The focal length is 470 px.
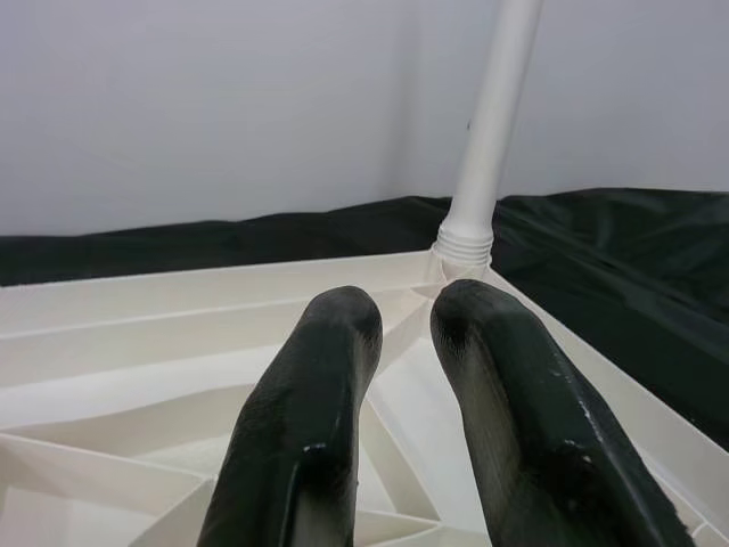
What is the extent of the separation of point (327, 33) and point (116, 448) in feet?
1.226

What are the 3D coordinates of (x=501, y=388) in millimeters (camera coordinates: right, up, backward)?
(19, -16, -65)

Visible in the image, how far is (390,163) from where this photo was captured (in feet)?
1.682

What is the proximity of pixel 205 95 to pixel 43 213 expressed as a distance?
0.165m

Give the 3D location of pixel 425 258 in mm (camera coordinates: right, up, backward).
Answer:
(47, 11, -383)

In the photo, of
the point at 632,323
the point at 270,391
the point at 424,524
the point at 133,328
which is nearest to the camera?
the point at 270,391

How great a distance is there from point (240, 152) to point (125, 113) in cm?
9.8

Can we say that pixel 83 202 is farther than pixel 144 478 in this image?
Yes

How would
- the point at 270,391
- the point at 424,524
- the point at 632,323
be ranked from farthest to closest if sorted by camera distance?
the point at 632,323 > the point at 424,524 > the point at 270,391

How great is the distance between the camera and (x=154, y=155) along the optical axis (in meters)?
0.398

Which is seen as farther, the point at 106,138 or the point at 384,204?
the point at 384,204

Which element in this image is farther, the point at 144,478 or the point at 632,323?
the point at 632,323

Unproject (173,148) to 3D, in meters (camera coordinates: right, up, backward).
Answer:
(-0.170, 0.108, -0.402)

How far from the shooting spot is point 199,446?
0.732 feet

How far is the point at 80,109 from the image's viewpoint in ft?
1.174

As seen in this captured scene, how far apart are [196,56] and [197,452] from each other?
1.034 ft

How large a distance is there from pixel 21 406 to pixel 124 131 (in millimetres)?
234

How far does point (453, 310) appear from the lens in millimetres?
88

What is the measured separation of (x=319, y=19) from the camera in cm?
41.3

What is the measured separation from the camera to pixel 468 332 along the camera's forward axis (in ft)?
0.262

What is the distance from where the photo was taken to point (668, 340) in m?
0.370

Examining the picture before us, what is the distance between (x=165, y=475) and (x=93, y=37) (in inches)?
12.77

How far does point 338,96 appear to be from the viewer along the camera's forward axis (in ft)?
1.486
